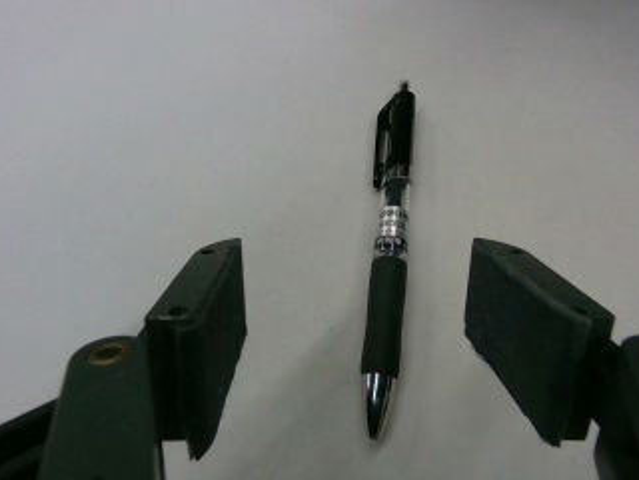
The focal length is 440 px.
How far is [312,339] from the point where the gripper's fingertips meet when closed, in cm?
3.7

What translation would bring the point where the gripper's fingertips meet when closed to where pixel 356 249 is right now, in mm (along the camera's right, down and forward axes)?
(3, -4, 44)

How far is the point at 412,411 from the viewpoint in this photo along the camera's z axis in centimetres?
12.5

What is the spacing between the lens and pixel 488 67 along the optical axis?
21.2cm

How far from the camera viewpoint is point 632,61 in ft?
0.686

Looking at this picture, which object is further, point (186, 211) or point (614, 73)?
point (614, 73)

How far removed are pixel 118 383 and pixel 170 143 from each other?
15.4 cm

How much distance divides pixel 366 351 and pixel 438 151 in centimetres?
9.6

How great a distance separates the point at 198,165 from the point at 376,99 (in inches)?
3.44

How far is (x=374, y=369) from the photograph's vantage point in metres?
0.123

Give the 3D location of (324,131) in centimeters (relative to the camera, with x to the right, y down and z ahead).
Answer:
(0.2, -4.8, 19.3)

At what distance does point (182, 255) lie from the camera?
16.0 cm

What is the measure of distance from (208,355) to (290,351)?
0.225 ft

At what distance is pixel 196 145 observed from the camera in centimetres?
19.3

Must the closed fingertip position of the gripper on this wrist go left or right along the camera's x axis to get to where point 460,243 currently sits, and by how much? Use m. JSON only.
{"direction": "right", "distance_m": 0.041}

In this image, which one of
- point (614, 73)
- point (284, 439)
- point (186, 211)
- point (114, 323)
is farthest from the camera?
point (614, 73)

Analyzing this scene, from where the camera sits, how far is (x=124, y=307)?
0.491ft

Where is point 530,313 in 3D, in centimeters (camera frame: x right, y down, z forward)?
(3.7, 1.3, 7.5)

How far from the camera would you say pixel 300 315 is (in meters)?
0.144

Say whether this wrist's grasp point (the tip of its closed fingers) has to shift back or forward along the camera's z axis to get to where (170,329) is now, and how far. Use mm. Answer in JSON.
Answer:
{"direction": "back", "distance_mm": 46}

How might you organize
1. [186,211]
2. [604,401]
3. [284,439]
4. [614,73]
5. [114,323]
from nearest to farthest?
[604,401], [284,439], [114,323], [186,211], [614,73]

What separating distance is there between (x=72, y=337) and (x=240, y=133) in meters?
0.106

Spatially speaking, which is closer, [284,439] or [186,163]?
[284,439]

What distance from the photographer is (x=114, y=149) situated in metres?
0.195

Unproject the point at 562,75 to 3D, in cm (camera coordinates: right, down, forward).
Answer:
(11.6, -7.9, 20.6)

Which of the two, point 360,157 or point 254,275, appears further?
point 360,157

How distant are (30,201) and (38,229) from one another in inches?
0.69
